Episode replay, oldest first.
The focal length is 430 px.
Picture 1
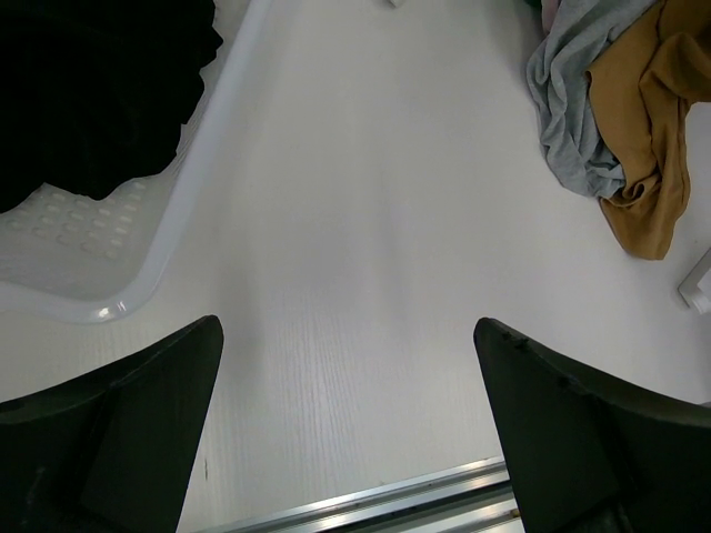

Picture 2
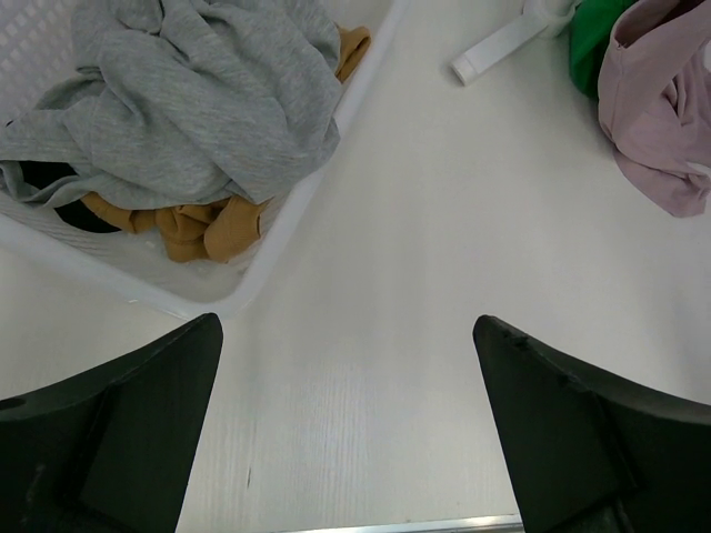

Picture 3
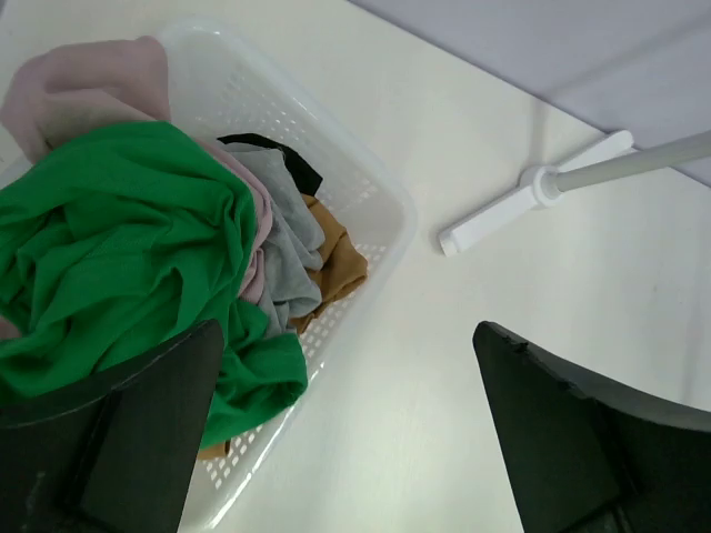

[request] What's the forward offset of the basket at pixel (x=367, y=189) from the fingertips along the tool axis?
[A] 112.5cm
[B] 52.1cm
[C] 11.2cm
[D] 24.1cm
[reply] D
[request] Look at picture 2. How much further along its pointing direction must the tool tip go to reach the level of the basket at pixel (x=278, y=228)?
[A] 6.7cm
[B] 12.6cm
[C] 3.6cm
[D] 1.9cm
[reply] B
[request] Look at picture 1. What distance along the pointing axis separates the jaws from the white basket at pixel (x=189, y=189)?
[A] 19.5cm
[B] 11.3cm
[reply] B
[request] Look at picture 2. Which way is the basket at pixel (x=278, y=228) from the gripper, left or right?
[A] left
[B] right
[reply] A
